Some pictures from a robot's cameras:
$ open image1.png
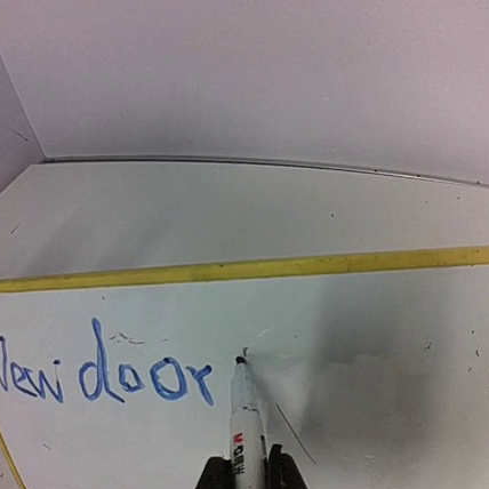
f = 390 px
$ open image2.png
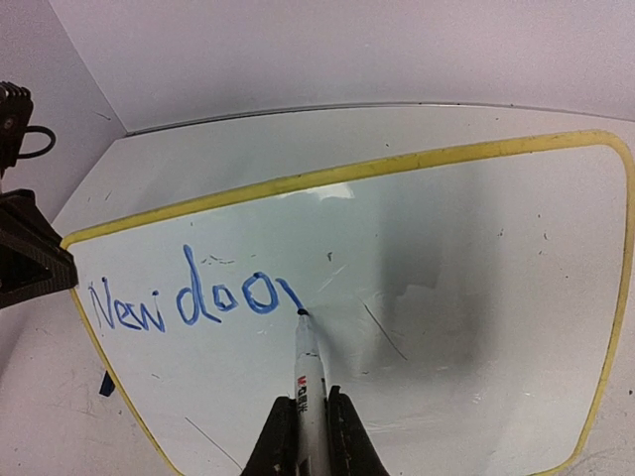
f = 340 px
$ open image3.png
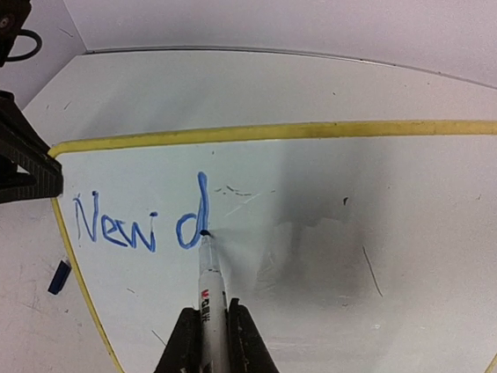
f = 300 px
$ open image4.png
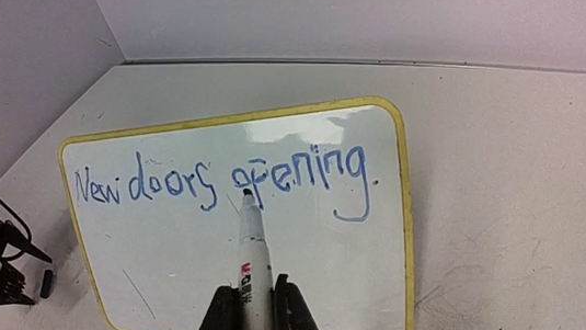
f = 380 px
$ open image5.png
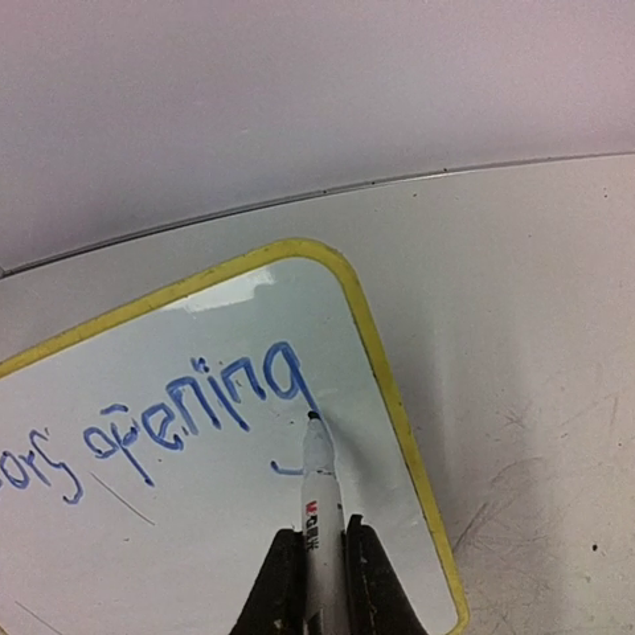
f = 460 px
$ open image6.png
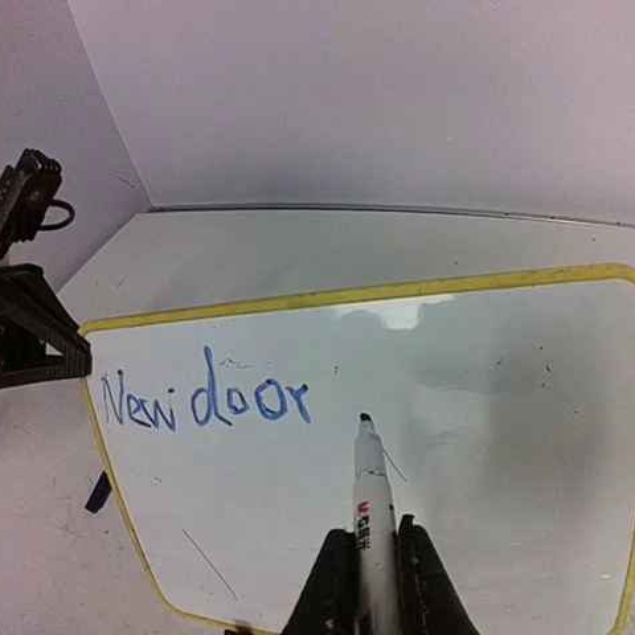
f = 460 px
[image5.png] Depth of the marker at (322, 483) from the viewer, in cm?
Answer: 11 cm.
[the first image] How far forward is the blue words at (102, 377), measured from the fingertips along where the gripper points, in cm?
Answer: 7 cm.
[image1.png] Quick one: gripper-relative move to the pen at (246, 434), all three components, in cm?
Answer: Left 0 cm; up 1 cm; forward 1 cm.
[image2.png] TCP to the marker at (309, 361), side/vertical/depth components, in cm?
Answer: Left 0 cm; up 0 cm; forward 2 cm.
